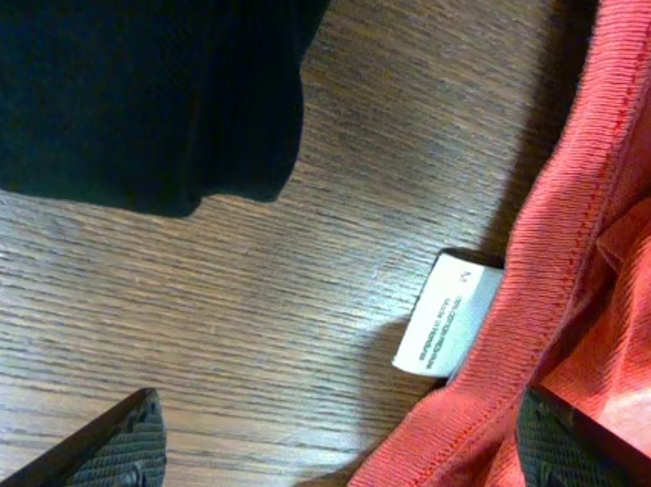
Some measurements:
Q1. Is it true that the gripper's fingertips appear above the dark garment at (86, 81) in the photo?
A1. no

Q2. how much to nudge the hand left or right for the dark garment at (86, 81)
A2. 2.7 centimetres left

